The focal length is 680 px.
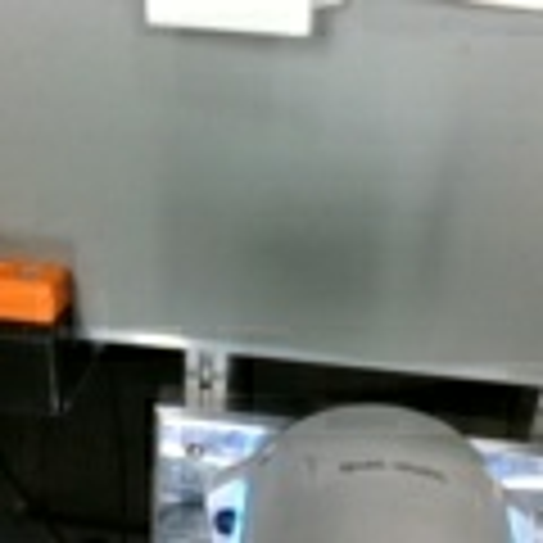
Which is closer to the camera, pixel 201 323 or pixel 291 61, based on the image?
pixel 291 61

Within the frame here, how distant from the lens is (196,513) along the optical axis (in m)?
0.398

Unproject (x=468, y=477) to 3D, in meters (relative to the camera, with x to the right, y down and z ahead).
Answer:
(0.087, 0.092, 0.345)

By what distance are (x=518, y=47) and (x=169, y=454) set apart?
0.925ft

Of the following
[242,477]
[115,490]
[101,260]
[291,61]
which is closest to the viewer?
[291,61]

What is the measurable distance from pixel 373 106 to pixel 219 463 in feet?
0.805

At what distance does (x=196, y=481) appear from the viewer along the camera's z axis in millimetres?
391

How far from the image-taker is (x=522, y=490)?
1.252ft

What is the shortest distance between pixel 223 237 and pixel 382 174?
0.056 meters

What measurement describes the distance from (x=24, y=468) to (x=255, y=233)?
111.5 centimetres

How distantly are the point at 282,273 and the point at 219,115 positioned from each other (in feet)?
0.182

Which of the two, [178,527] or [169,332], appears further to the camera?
[178,527]

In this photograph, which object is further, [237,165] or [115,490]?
[115,490]

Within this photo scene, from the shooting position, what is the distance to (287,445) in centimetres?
35.7

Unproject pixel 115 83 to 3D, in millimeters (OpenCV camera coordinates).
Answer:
(-54, -63, 209)

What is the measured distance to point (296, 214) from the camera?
222mm

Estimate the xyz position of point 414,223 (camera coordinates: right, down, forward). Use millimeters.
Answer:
(39, -22, 221)

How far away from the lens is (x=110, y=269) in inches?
9.21

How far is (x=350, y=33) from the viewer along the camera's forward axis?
20.0 centimetres

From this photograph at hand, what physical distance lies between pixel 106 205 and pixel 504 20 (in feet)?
0.436

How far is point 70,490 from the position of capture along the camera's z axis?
3.939 feet

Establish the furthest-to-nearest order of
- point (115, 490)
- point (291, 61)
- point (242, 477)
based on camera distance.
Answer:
1. point (115, 490)
2. point (242, 477)
3. point (291, 61)

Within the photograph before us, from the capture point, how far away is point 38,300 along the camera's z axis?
0.737 ft
